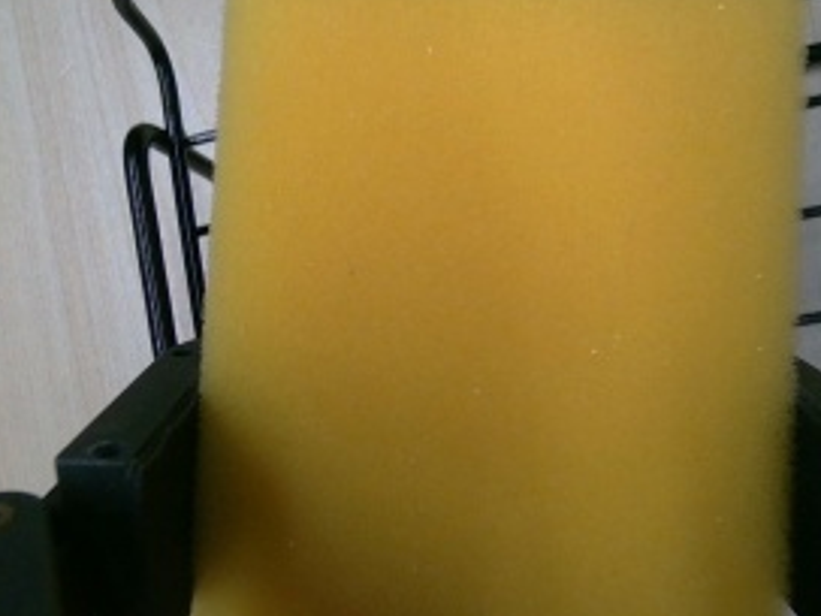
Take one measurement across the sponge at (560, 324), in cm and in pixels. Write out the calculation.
Physical span ~ 6.4 cm
Endpoints: (208, 314), (793, 331)
Span in the image = sqrt((793 - 208)**2 + (331 - 314)**2) = 585 px
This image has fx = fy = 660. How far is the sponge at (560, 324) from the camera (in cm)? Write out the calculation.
Distance from the camera = focal length * physical span / span in the image = 660 * 6.4 / 585 = 7.2 cm
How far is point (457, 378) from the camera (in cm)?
6.7
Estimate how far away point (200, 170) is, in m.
0.154
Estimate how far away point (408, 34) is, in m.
0.065
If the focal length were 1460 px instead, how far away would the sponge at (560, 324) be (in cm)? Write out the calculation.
Distance from the camera = focal length * physical span / span in the image = 1460 * 6.4 / 585 = 16.0 cm
